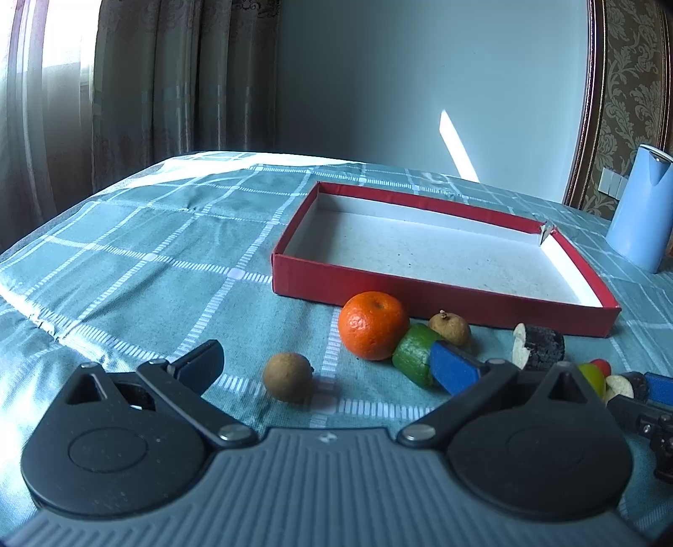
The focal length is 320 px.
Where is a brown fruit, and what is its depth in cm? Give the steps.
Position in the image: (288, 373)
Opposite edges: (262, 375), (312, 379)
Size in pixels = √((312 − 262)² + (379 − 375)²) = 50 px
True size ≈ 2.5 cm
Distance = focal length × true size ÷ size in pixels = 320 × 2.5 ÷ 50 = 16.0 cm
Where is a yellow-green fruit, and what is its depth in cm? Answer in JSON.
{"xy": [587, 367], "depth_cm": 14.3}
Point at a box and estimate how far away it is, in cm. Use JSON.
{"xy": [494, 268], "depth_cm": 30.0}
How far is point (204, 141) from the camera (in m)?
0.94
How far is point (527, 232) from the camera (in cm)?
35.9
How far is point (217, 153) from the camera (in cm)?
65.0
